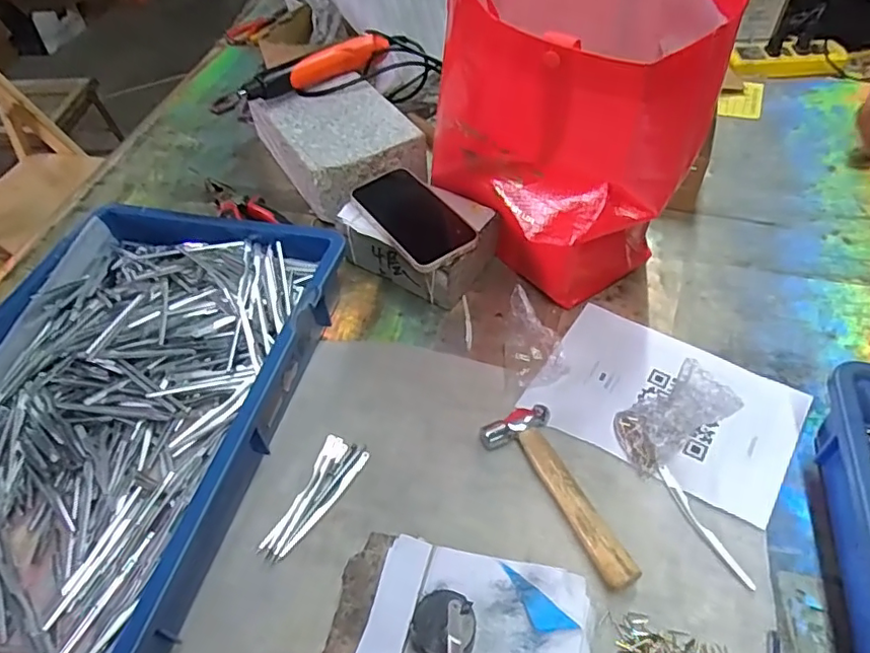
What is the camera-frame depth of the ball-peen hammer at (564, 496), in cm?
45.7
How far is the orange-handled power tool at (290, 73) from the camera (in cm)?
74.3
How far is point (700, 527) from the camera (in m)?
0.444
